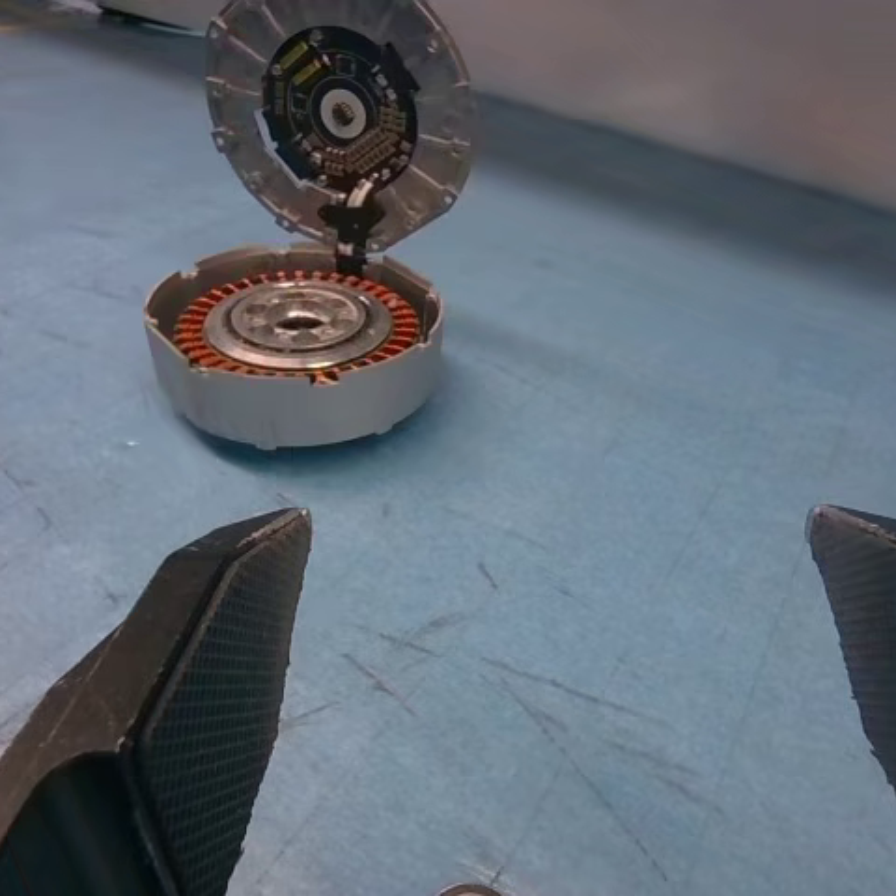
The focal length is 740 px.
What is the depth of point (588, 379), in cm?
29.1
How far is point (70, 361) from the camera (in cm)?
26.7
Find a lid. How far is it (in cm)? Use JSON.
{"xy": [338, 98], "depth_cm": 24.9}
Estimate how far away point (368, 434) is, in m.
0.23
